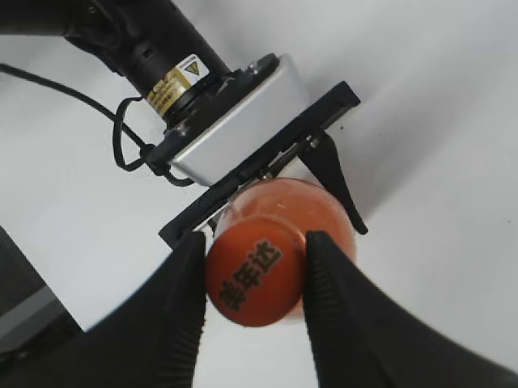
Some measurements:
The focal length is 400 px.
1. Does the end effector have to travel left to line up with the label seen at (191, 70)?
Yep
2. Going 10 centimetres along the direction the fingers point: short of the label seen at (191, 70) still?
Yep
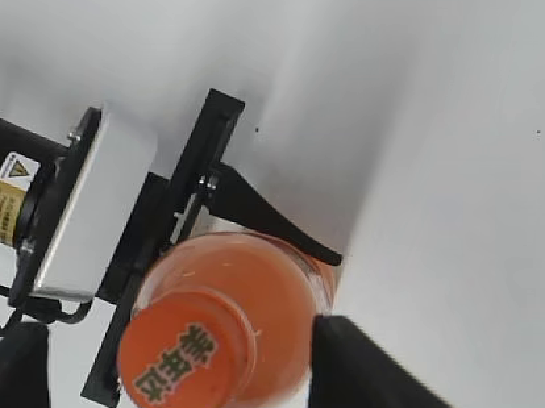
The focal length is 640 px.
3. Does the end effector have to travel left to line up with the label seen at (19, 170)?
Yep
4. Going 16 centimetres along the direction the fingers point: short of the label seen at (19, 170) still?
Yep
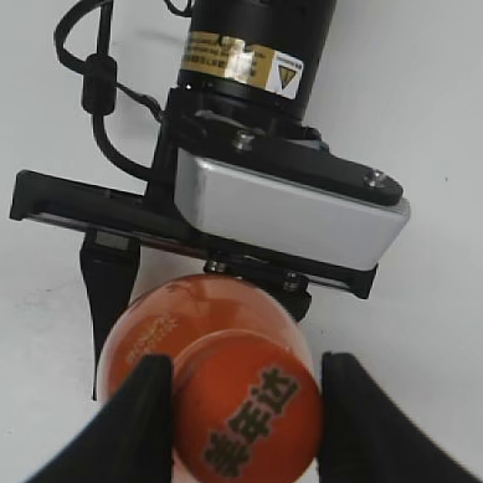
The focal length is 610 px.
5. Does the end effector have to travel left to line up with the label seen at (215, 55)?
Yep
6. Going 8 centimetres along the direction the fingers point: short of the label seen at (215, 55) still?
Yep
